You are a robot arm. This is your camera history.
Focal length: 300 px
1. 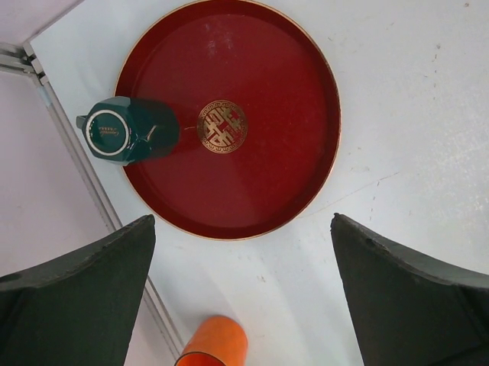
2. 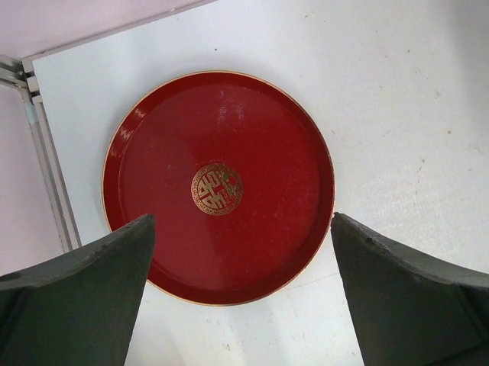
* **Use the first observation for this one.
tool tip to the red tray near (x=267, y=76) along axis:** 26cm.
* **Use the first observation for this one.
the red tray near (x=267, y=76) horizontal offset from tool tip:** Right 3cm.
